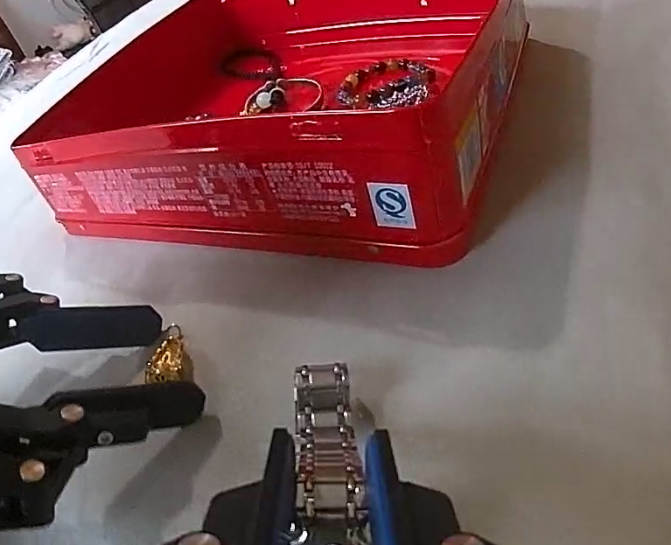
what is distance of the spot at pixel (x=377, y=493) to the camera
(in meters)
0.094
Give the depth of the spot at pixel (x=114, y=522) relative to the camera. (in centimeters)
15.6
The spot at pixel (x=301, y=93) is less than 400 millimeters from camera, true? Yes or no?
yes
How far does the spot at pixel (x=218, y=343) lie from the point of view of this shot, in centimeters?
20.2
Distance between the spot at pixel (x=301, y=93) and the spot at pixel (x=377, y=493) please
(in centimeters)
28.7
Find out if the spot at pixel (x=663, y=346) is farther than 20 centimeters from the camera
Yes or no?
no
